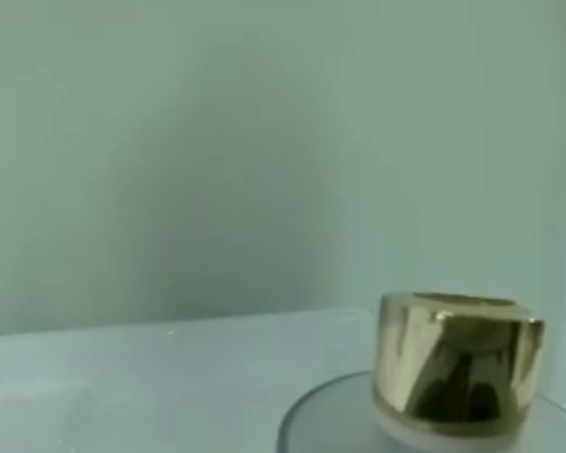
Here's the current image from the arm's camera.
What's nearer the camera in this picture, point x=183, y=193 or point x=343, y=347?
point x=343, y=347
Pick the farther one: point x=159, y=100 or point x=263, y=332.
point x=159, y=100
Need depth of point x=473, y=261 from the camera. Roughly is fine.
618 mm
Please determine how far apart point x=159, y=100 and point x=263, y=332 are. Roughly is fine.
331 mm
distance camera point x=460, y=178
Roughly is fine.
608 mm
